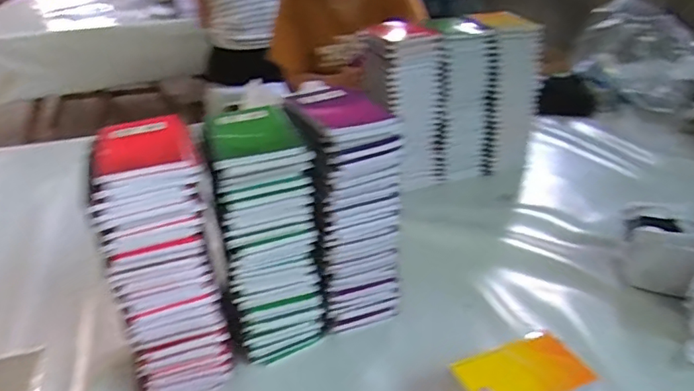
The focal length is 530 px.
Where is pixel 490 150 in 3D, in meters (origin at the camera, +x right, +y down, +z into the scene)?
(0.278, -0.087, 1.023)

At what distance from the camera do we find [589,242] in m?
0.861

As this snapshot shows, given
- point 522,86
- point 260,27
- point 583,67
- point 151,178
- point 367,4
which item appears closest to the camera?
point 151,178

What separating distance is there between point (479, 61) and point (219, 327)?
649mm

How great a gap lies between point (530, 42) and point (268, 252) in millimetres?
664

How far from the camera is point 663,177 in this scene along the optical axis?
0.981m

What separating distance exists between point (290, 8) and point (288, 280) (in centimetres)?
116.0

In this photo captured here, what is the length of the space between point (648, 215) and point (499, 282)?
21.9cm

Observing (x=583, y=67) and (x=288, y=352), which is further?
(x=583, y=67)

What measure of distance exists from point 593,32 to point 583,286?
0.707 metres

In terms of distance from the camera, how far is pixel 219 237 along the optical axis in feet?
1.791

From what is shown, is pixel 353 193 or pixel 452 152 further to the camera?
pixel 452 152

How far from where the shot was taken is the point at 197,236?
1.753ft

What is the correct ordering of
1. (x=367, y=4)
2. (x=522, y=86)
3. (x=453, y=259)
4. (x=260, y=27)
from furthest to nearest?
(x=260, y=27), (x=367, y=4), (x=522, y=86), (x=453, y=259)

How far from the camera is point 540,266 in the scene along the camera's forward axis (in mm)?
781

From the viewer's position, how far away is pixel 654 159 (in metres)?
1.071

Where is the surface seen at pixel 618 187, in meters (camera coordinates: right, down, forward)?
(0.537, -0.016, 1.041)

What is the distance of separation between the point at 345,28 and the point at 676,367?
1.229 metres

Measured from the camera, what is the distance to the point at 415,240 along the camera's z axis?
832mm

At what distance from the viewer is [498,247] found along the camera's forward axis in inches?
33.05

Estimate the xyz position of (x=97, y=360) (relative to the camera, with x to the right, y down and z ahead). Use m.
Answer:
(-0.303, 0.200, 0.646)

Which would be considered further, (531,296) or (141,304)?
(531,296)

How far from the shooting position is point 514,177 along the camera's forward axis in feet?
3.444
